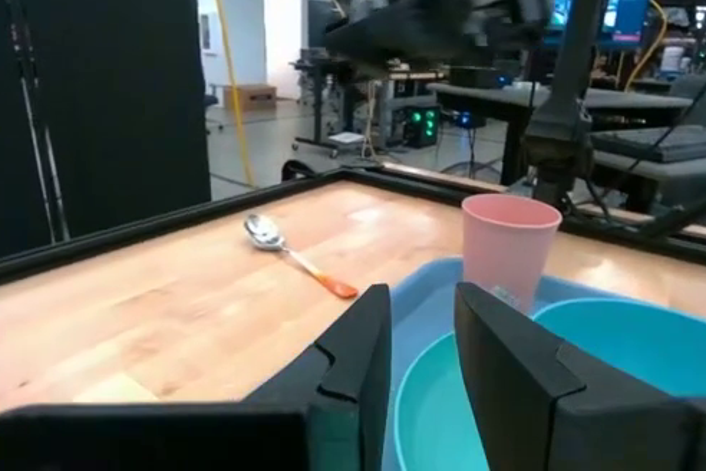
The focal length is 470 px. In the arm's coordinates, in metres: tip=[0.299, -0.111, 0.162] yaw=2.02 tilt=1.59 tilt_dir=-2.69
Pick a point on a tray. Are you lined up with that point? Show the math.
Tray: pixel (418, 295)
Where the gripper would land, going straight down: below the image
Offset right in the image ≈ 0.048 m
Offset up in the image ≈ 0.300 m
Image right, in the arm's axes = (cos(yaw), sin(yaw)) = (cos(2.02), sin(2.02)) = (-0.434, 0.901)
Image up, in the arm's axes = (-sin(yaw), cos(yaw)) = (-0.901, -0.434)
Move = offset right · image right + offset up · image up = 0.048 · (-0.434, 0.901) + 0.300 · (-0.901, -0.434) = (-0.291, -0.087) m
New position = tip + move = (0.299, -0.111) + (-0.291, -0.087) = (0.008, -0.198) m
Length of the move = √((-0.291)² + (-0.087)²) = 0.304 m
Lined up (within 0.02 m)? 0.304 ≥ 0.02, so no
